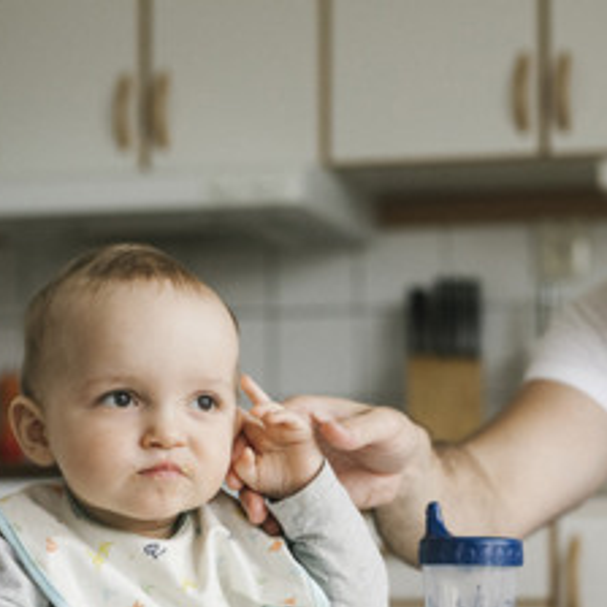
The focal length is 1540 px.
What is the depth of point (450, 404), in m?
3.244
